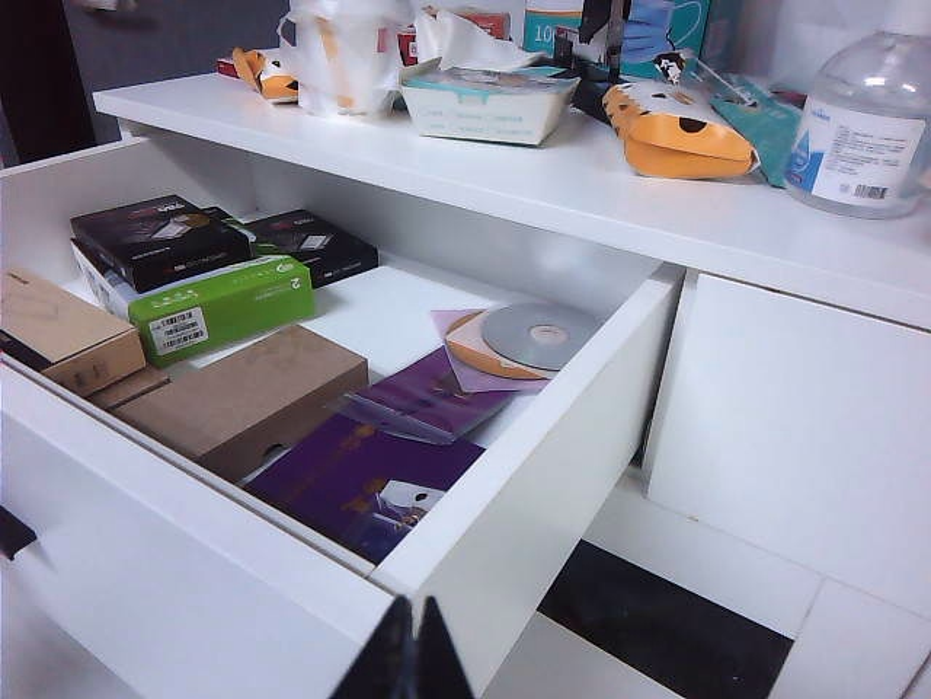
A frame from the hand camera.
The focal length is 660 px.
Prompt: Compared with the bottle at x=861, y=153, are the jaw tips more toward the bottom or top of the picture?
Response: Bottom

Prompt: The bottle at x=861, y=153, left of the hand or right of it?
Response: Right

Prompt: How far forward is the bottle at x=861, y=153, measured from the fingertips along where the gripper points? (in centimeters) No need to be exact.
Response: Approx. 35 cm

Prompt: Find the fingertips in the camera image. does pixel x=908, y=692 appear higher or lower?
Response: Lower

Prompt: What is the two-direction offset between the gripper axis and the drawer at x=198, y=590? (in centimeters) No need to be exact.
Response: Left: 9 cm, then down: 12 cm

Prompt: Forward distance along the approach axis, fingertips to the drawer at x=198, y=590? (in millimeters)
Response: Approx. 98 mm

